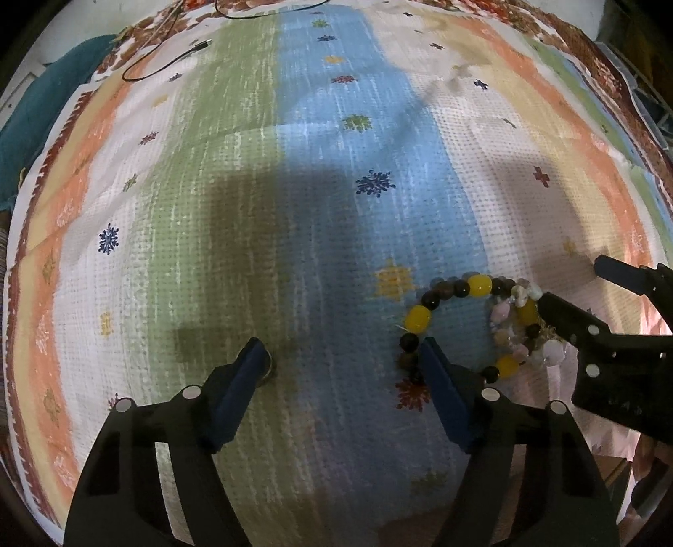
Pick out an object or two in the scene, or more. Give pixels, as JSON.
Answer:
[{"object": "yellow-and-dark bead bracelet", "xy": [471, 324]}, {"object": "small ring", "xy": [269, 370]}]

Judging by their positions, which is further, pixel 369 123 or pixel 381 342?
pixel 369 123

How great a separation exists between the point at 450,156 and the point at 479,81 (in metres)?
0.136

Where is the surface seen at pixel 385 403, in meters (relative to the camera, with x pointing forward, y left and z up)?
(0.114, -0.022, -0.061)

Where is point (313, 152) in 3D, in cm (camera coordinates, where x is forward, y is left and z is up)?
(15.1, 1.8, 8.0)

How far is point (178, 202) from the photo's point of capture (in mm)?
138

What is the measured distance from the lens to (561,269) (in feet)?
0.423

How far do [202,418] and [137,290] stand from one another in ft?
0.355

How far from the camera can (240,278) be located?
128 millimetres

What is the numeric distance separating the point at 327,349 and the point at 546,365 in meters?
0.133

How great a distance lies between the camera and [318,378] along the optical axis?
0.116 metres

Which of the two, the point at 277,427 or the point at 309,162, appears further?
the point at 309,162

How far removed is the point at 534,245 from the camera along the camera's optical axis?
0.438ft

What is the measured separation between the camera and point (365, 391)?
0.115 m

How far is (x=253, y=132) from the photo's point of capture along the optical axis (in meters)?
0.155

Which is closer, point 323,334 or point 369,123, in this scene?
point 323,334

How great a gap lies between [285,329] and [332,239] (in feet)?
0.172

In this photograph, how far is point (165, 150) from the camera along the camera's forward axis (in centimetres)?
15.7
